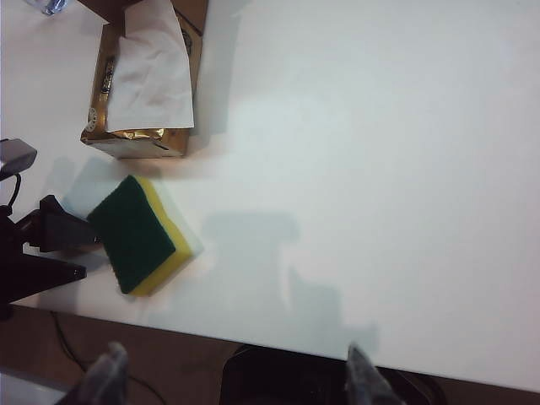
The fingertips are 229 mm off the table.
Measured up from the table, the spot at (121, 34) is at 61 mm.
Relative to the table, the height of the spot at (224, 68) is 0 mm.
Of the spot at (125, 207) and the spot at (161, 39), the spot at (161, 39) is higher.
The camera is 318 mm above the table.
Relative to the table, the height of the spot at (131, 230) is 28 mm.
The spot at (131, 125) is 57 mm above the table.
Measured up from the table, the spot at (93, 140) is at 55 mm.
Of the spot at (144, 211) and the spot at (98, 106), the spot at (144, 211) is lower.
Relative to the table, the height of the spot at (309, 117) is 0 mm.
